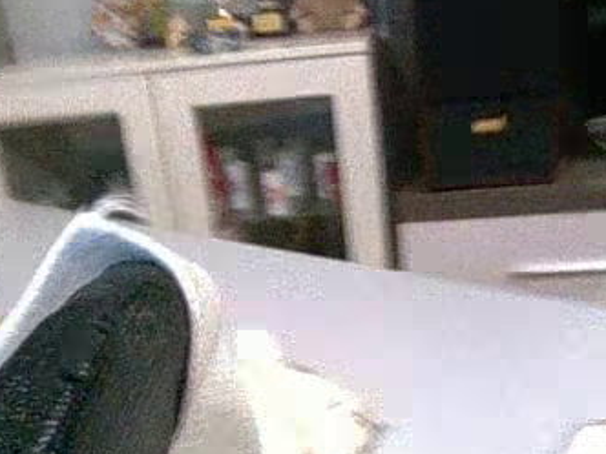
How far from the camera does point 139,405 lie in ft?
0.265

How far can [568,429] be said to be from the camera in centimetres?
46.4

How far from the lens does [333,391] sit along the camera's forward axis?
511mm

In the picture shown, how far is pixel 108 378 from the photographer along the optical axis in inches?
2.95

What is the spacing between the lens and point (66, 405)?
0.069m

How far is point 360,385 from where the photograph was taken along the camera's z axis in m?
0.547

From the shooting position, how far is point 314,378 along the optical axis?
1.691 ft

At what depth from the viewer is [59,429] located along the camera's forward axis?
67 millimetres
